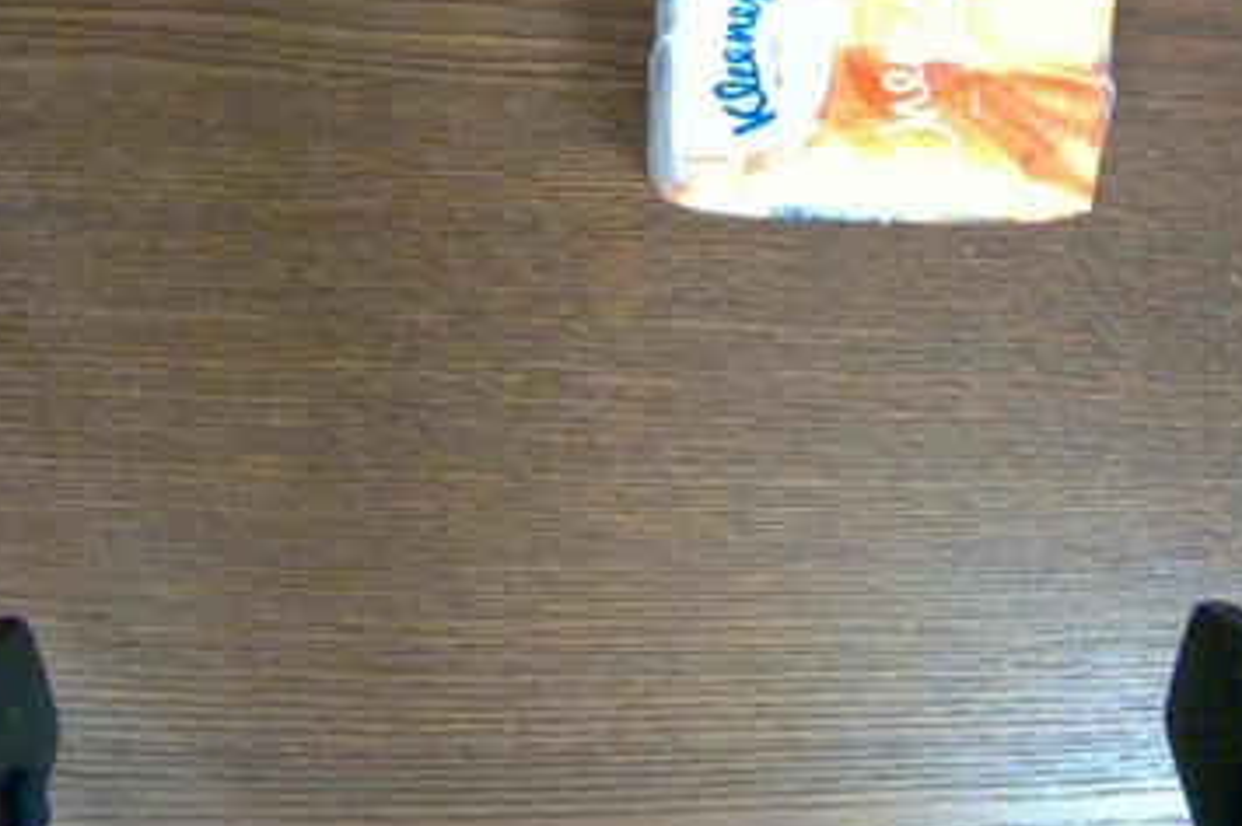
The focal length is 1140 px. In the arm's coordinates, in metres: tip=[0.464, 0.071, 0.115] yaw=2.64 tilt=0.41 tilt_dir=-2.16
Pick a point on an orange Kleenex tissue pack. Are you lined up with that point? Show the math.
Orange Kleenex tissue pack: pixel (893, 50)
Spot straight below the gripper: (587, 419)
Error right in the picture: about 0.050 m
Error up in the picture: about 0.067 m
Picture right, in the arm's axes = (cos(yaw), sin(yaw)) = (cos(2.64), sin(2.64)) = (-0.877, 0.481)
Picture up, in the arm's axes = (-sin(yaw), cos(yaw)) = (-0.481, -0.877)
Move = error right * picture right + error up * picture up = 0.050 * (-0.877, 0.481) + 0.067 * (-0.481, -0.877) = (-0.076, -0.035) m
Target = tip + move = (0.464, 0.071) + (-0.076, -0.035) = (0.388, 0.036) m
Length of the move = sqrt((-0.076)^2 + (-0.035)^2) = 0.084 m
Lined up (within 0.02 m)? 0.084 >= 0.02, so no
